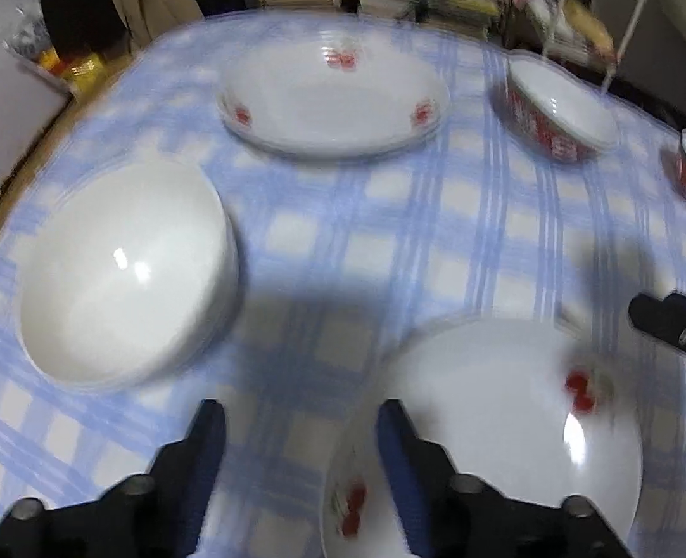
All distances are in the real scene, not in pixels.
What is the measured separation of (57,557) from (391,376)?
0.162 metres

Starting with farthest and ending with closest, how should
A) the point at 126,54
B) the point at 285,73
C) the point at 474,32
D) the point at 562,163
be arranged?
the point at 474,32 → the point at 126,54 → the point at 285,73 → the point at 562,163

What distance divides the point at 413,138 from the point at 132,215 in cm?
20.0

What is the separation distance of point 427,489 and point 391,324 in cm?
14.9

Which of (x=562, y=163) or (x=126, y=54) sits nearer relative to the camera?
(x=562, y=163)

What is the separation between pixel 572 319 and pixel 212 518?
0.253 meters

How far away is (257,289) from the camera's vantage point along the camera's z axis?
0.233 meters

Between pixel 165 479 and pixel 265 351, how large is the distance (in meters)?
0.145

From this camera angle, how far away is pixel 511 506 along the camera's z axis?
7.0cm

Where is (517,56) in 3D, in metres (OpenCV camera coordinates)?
(0.158, -0.198, 0.282)

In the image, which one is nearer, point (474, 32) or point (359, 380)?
point (359, 380)

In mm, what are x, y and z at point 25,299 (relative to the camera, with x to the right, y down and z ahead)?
(-180, 8, 169)

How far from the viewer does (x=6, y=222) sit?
275mm

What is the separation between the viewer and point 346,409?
0.203m

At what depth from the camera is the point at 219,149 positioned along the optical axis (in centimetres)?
28.0

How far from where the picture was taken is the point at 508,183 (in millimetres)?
270

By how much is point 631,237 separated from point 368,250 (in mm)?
225

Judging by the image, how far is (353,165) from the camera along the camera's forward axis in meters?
0.272

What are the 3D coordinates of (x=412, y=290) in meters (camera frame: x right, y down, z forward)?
(0.042, 0.006, 0.233)

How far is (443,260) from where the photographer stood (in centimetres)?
24.0

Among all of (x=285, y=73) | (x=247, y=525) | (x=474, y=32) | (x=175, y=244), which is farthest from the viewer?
(x=474, y=32)

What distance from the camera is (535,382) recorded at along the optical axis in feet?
0.672
